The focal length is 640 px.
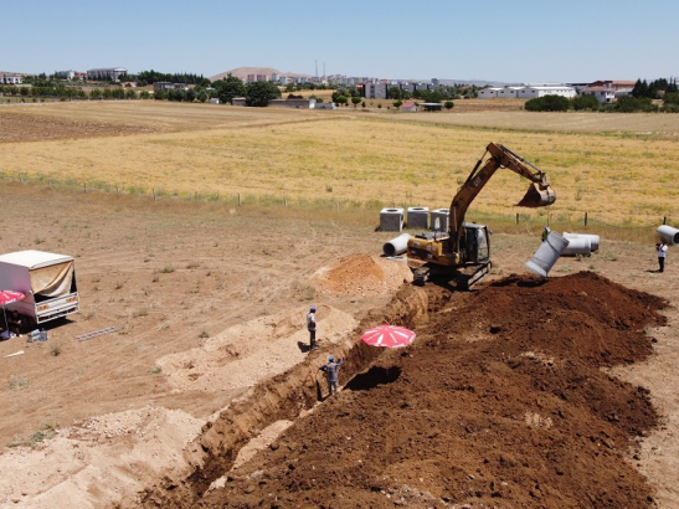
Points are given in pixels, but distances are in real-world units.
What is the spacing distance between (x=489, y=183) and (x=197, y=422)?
39226mm

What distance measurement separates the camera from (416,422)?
513 inches

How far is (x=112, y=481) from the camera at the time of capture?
11.8 metres

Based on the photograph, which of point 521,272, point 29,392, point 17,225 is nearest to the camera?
point 29,392

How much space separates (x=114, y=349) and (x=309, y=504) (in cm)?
999

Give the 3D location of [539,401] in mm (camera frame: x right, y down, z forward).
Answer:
(4465, 3285, 14240)

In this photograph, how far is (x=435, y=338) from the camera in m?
19.1

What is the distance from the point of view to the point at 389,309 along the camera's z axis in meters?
20.5

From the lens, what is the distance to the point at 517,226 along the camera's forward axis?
1279 inches

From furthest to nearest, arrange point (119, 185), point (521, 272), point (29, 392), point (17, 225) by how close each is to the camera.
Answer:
point (119, 185) → point (17, 225) → point (521, 272) → point (29, 392)

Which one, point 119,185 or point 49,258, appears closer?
point 49,258

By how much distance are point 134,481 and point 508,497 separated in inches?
264

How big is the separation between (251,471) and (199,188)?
120 ft

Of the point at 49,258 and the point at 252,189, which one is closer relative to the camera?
the point at 49,258

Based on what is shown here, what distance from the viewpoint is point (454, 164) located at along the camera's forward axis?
58.9 metres

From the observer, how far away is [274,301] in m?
22.0

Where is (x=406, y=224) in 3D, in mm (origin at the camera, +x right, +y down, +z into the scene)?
(3456, -1567, 32967)

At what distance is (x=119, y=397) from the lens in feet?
50.7

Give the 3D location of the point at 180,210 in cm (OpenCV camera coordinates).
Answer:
(-937, -260, 3804)

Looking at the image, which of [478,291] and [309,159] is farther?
[309,159]

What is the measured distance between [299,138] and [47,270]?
61023 mm

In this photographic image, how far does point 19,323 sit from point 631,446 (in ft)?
56.8

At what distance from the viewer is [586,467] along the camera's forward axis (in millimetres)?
11846
